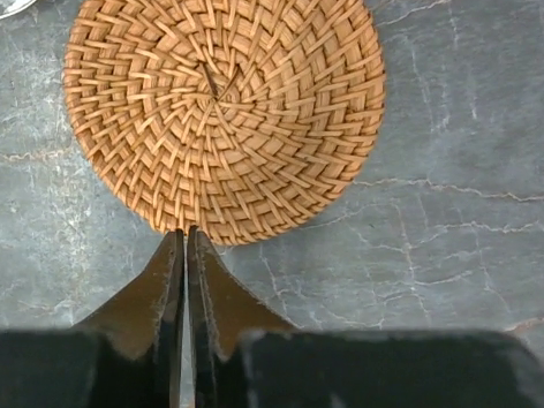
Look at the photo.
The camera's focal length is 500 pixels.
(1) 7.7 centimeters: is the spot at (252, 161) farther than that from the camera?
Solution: Yes
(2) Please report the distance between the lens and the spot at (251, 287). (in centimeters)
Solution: Approx. 18.0 centimeters
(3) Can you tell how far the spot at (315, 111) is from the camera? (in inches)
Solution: Approx. 6.1 inches
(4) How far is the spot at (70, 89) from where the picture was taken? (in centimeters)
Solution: Approx. 14.9 centimeters
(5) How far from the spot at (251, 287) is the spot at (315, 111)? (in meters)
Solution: Approx. 0.066 meters
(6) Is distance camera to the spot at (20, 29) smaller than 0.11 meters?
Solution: No
